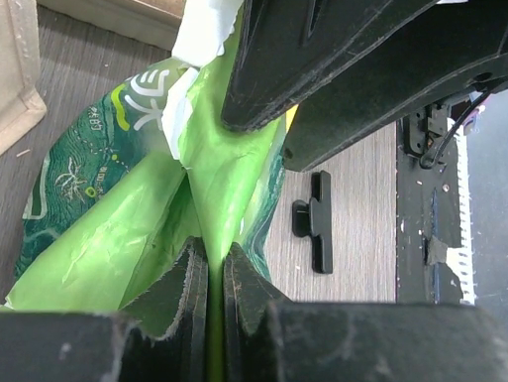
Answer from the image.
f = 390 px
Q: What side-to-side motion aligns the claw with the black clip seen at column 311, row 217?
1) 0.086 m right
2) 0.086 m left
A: 1)
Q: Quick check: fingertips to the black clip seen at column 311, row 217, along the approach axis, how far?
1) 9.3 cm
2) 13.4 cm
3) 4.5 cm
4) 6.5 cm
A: 2)
